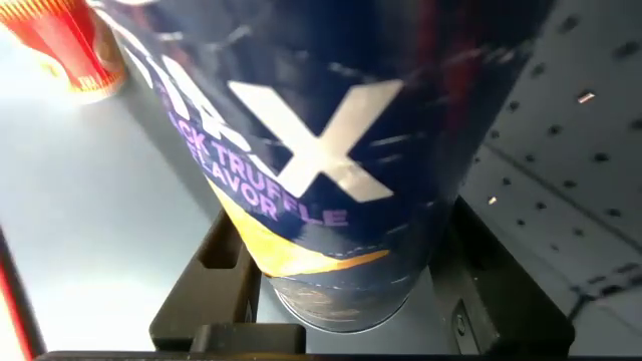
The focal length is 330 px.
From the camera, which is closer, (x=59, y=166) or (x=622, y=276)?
(x=622, y=276)

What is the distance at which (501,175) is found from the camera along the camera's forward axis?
21.4 cm

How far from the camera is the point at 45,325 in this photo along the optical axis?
0.198m

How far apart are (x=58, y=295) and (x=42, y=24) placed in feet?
0.630

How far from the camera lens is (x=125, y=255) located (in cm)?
21.8

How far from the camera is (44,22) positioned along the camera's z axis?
0.236 m

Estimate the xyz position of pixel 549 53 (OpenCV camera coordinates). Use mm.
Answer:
(106, -59, 151)

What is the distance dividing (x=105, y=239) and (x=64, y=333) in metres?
0.060

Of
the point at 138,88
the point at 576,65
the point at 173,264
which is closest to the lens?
the point at 576,65

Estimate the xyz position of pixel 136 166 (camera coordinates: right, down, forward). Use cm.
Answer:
(-14.4, -1.0, 25.7)

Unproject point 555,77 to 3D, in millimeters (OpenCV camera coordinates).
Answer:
(112, -49, 156)

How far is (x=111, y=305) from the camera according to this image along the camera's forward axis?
0.200 m

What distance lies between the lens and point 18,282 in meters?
0.214

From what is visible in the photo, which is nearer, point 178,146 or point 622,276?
point 622,276

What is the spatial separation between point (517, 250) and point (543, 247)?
0.019 metres

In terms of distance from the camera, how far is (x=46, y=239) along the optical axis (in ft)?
0.744

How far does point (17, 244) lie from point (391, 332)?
265mm

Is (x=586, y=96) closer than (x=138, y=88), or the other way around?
(x=586, y=96)

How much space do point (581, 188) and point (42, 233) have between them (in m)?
0.345

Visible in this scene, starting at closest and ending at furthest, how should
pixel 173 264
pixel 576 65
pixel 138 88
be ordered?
pixel 576 65 < pixel 173 264 < pixel 138 88

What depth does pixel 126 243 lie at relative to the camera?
222 mm

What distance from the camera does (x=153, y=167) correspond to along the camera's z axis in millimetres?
256

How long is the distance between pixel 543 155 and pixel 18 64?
480mm
